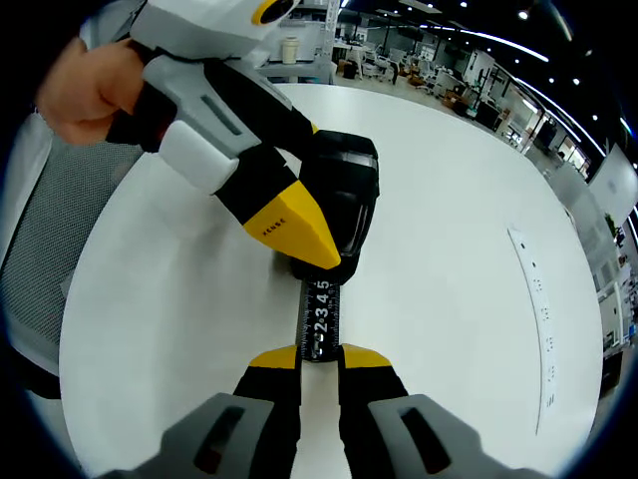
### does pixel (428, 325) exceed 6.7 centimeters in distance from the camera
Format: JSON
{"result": true}

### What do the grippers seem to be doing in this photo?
They seem to be pulling out the numbered strip of a tape measure.

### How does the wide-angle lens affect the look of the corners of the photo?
The corners are dark and the view is curved, as with a fisheye lens.

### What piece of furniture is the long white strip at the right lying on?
The round white table

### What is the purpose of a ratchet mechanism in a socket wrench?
It lets the handle swing back without turning the fastener the other way.

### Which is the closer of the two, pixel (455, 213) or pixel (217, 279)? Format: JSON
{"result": "pixel (217, 279)"}

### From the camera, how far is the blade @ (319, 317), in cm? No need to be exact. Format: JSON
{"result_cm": 12}

